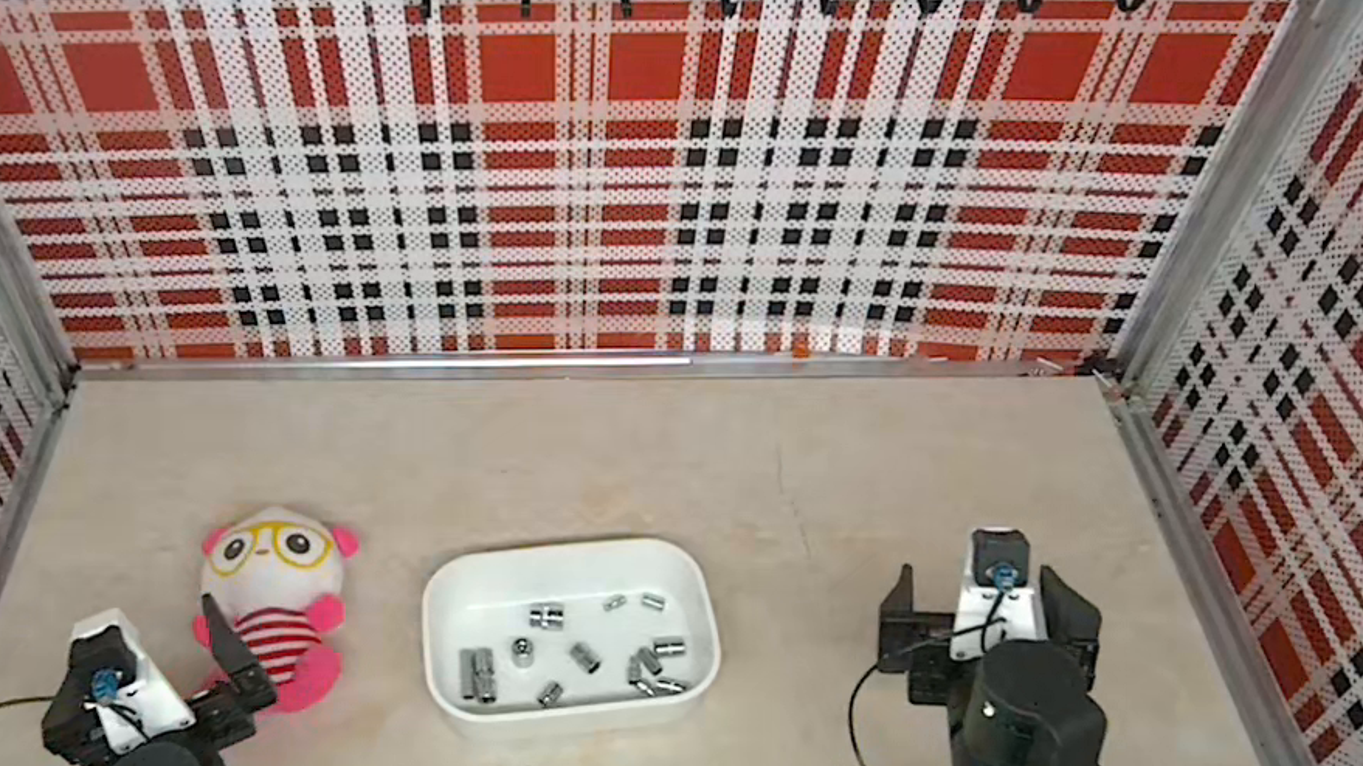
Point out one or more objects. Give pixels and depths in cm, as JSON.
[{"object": "white plastic storage box", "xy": [515, 628], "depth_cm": 102.8}]
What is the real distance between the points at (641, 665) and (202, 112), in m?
0.643
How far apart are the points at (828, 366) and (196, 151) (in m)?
0.708
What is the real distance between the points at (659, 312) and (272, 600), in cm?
54.5
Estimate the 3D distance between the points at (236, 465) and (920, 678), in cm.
70.0
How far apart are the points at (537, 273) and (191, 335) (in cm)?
39.7
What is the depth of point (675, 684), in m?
0.983
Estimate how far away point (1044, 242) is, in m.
1.172
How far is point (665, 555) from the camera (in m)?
1.002
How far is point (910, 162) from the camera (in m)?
1.100
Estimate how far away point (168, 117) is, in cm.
104.5
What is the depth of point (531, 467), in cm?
115.4
